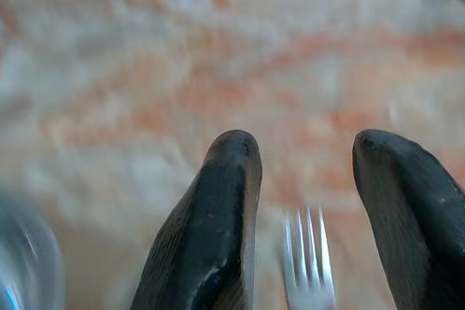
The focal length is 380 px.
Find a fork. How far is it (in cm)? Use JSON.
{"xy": [309, 274], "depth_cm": 18.2}
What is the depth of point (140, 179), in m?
0.235
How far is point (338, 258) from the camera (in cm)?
19.0
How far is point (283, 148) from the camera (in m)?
0.262
